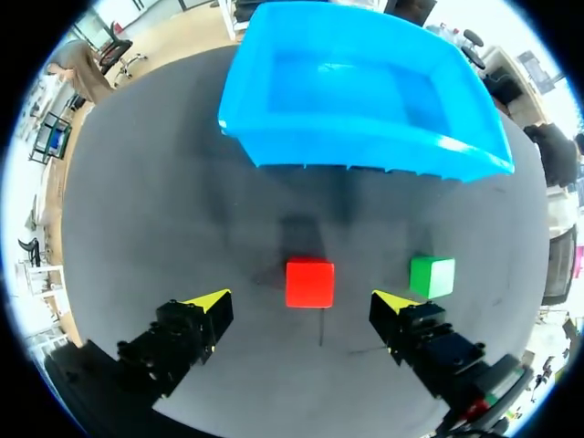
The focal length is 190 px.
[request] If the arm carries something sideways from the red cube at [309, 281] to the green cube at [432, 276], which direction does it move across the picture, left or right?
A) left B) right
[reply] B) right
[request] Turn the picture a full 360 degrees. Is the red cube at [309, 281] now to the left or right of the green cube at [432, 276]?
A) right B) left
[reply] B) left
